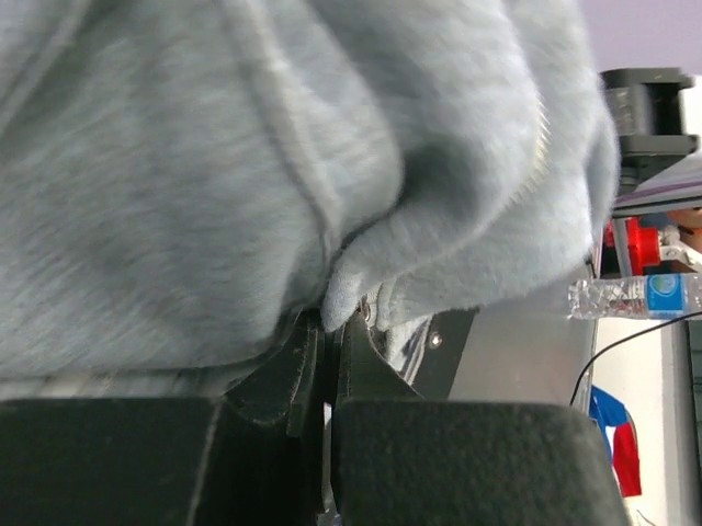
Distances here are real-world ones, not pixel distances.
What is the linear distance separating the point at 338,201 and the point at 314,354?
0.038 m

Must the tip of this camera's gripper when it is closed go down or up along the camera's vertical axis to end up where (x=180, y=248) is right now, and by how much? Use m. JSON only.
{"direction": "up", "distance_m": 0.024}

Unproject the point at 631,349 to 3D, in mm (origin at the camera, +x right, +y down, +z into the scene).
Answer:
(1357, 396, 2087)

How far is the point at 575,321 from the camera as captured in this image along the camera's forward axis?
688 mm

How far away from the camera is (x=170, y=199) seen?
105 millimetres

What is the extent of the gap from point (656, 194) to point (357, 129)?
65.2 centimetres

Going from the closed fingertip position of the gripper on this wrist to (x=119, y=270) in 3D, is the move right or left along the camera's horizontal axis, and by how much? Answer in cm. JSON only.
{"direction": "left", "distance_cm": 5.6}

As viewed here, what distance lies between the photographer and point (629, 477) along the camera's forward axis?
1.158 m

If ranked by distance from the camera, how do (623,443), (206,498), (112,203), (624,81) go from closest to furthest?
(206,498), (112,203), (624,81), (623,443)

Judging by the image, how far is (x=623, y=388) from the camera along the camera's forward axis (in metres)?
1.968

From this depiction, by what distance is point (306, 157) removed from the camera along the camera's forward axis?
0.100 metres

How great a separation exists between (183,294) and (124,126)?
4.3 centimetres

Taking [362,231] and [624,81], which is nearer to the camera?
[362,231]

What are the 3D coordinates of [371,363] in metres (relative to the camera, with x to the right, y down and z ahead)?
(0.004, 0.021, 0.096)

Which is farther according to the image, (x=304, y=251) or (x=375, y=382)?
(x=304, y=251)

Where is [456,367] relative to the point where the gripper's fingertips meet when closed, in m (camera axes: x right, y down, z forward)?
(0.086, 0.059, 0.186)

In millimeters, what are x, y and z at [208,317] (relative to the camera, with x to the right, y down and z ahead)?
(-39, 13, 115)

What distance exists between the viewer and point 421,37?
8.8 centimetres

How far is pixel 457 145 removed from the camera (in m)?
0.100

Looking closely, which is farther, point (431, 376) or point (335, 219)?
point (431, 376)

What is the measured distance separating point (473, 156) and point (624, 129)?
252 mm

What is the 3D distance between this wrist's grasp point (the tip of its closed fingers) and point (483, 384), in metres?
0.268

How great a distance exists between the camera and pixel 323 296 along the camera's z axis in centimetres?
12.5

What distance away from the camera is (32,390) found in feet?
0.392

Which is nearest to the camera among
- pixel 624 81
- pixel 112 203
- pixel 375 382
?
pixel 375 382

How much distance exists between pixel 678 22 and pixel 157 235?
65.6 centimetres

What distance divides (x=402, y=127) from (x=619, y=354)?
7.735 feet
